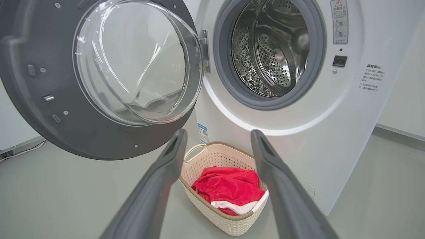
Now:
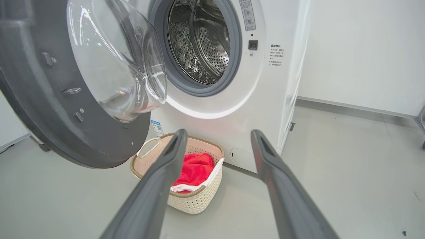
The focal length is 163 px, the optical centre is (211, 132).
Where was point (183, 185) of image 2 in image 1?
[226, 202]
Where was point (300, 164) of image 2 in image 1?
[361, 202]
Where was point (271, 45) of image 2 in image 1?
[368, 65]
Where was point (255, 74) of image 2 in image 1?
[335, 94]
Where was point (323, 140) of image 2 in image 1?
[391, 177]
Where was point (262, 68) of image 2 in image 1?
[347, 90]
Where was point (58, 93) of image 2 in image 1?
moved
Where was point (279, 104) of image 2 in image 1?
[360, 134]
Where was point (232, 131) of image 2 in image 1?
[288, 153]
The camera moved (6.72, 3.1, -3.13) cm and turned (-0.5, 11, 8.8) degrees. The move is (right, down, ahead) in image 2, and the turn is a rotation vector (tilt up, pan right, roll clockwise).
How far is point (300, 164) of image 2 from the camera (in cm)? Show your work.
Match in image 1: (361, 202)
Lens distortion: too large to triangulate
Estimated depth ~ 64.1 cm
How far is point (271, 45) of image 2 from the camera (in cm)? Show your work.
Match in image 1: (368, 65)
Lens distortion: too large to triangulate
Estimated depth ~ 34.9 cm
